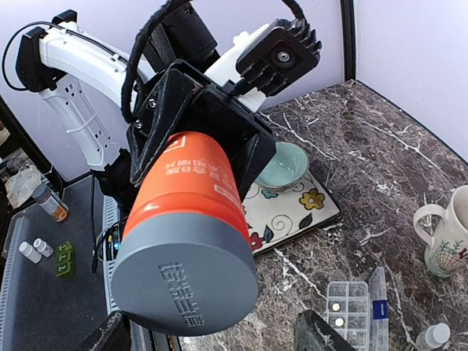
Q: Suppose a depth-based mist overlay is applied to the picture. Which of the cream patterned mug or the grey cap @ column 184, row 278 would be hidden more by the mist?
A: The cream patterned mug.
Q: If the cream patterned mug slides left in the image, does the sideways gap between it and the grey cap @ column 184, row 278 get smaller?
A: Yes.
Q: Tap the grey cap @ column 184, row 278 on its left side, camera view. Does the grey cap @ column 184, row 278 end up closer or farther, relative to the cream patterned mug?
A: Closer.
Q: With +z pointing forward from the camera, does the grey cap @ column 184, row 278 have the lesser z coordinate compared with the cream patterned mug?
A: Yes.
